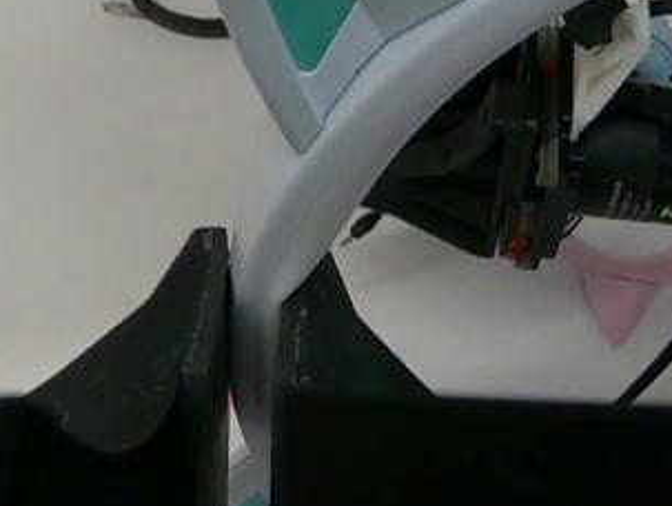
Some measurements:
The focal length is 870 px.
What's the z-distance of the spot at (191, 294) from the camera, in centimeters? around 11.1 centimeters
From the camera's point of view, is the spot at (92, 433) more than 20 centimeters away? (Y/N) N
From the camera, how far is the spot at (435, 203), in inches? around 15.0 inches
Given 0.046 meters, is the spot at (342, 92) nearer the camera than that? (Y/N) N
